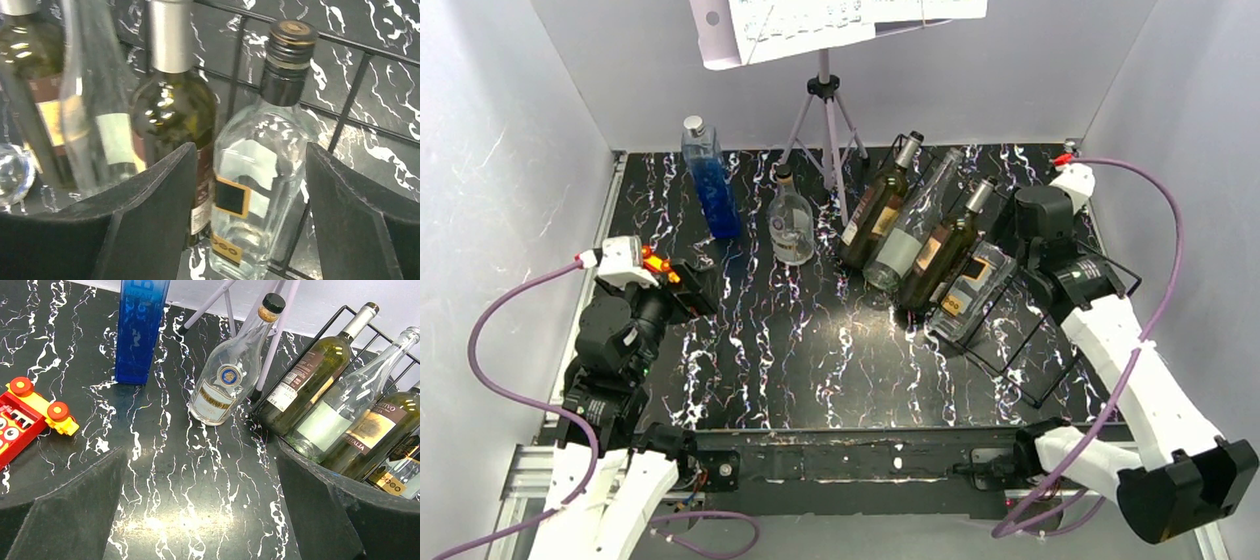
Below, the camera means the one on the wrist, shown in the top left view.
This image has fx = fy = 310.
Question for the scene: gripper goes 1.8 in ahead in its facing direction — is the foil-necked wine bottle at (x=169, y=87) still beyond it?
Yes

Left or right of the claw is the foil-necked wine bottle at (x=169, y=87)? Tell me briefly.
Left, that's it.

